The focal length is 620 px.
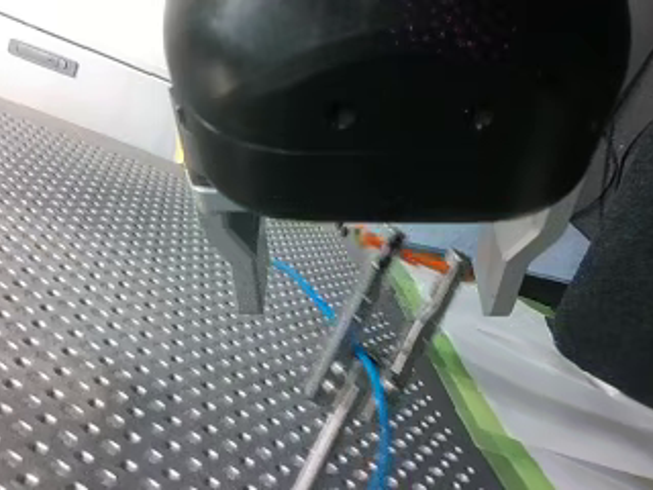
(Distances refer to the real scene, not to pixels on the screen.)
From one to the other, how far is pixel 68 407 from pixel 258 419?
0.105m

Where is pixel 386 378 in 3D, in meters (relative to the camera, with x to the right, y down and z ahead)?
(0.020, 0.045, 0.206)

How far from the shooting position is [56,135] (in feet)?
2.267

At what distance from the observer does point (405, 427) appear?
0.424 metres

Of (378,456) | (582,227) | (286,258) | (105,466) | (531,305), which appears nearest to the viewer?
(105,466)

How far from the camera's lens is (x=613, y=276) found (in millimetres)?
824

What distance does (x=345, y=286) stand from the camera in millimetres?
642

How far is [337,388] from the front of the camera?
20.4 centimetres

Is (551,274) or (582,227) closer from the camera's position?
(551,274)

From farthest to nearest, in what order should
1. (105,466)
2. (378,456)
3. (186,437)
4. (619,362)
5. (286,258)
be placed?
1. (619,362)
2. (286,258)
3. (378,456)
4. (186,437)
5. (105,466)

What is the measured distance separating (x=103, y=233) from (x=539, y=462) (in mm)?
386

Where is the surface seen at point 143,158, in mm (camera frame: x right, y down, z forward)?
(-221, -105, 756)

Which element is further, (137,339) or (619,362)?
(619,362)

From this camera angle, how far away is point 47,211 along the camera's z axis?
1.651 ft

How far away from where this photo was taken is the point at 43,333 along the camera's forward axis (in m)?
0.351

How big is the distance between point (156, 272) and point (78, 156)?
0.246m

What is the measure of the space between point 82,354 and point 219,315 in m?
0.127

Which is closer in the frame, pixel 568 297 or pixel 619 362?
pixel 619 362

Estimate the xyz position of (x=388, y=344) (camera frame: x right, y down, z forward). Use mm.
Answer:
(55, 88, 546)

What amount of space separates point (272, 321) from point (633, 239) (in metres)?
0.554

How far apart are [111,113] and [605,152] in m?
0.962

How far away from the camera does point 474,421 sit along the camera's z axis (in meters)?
0.478

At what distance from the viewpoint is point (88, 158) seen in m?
0.668
